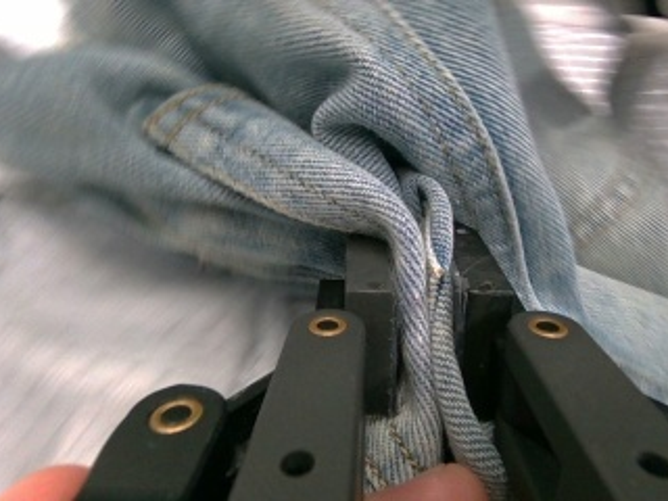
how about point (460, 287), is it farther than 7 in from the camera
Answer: No
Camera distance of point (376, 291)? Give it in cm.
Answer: 7.9 cm
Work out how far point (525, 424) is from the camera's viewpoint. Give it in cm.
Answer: 6.9 cm
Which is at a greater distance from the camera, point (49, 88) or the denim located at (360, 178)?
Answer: Point (49, 88)
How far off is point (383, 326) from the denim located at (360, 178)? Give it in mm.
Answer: 29 mm
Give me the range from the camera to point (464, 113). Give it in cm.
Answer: 9.0 cm
